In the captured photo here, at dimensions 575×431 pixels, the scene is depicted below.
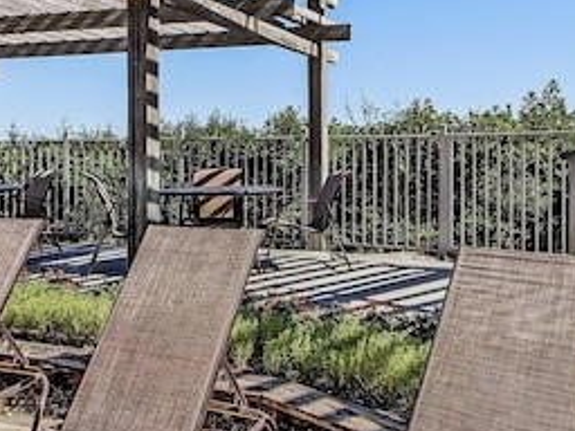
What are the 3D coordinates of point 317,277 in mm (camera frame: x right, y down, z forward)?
(263, 551, 6915)

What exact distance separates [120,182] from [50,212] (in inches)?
43.6

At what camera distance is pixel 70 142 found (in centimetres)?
1032

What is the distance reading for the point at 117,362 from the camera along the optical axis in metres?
2.86

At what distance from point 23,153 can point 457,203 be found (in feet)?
20.5

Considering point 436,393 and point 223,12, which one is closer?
point 436,393

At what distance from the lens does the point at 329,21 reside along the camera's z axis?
8.02m

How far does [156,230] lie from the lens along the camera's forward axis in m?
3.22

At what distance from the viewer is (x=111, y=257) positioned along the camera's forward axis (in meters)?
8.43

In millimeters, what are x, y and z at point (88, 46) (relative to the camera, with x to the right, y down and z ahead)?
(-2603, -2217, 9587)

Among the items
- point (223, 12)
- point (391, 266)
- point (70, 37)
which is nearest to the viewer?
point (223, 12)

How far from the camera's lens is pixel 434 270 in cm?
733

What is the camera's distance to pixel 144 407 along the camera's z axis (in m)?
2.69

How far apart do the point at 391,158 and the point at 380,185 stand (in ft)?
1.14

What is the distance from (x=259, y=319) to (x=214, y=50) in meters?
5.13

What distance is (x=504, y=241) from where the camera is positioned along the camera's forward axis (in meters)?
8.24

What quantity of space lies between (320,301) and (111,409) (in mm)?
3043

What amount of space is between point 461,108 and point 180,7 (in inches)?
168

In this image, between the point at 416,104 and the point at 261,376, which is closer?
the point at 261,376

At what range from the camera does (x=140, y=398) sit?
2722 millimetres

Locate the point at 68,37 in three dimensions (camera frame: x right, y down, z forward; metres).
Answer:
(-2.79, -2.27, 9.31)

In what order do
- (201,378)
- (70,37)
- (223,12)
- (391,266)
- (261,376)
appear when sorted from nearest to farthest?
(201,378)
(261,376)
(223,12)
(391,266)
(70,37)

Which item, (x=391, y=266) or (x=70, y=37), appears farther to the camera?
(x=70, y=37)
